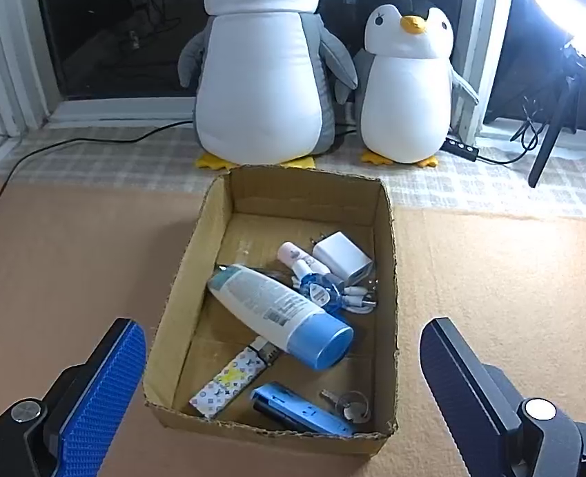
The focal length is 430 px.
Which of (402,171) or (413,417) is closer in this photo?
(413,417)

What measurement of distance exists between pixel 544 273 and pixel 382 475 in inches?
11.21

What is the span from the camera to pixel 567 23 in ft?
1.26

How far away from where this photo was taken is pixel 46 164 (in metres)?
0.54

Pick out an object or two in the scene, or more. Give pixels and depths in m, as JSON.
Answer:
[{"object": "small pink-and-white tube", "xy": [295, 254], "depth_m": 0.389}]

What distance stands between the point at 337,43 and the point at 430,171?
20.5 centimetres

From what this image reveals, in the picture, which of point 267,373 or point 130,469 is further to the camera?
point 267,373

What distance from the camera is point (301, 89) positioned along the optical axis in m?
0.46

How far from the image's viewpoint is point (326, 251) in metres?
0.39

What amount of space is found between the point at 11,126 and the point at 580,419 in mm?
851

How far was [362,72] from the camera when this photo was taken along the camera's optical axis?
490 millimetres

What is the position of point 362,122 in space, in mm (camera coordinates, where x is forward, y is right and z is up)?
(520, 88, 147)

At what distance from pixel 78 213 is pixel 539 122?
24.66 inches

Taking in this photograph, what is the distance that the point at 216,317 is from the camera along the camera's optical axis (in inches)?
14.59

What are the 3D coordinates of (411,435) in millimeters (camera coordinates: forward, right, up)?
(298, 92, -154)

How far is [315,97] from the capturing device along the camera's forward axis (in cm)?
48.1

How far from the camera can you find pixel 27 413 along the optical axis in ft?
0.23

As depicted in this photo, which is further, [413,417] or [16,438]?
[413,417]
